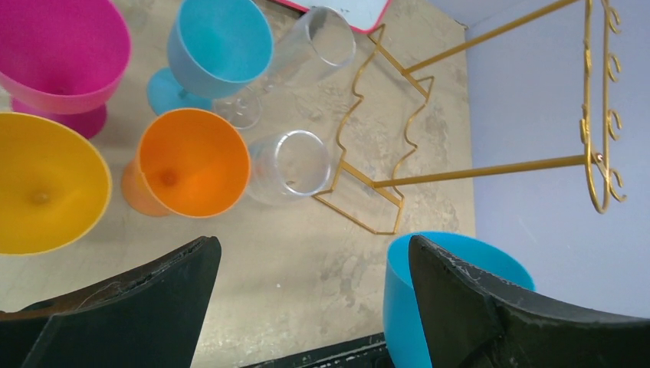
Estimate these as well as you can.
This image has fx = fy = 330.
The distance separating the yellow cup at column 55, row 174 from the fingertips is twenty-five centimetres.
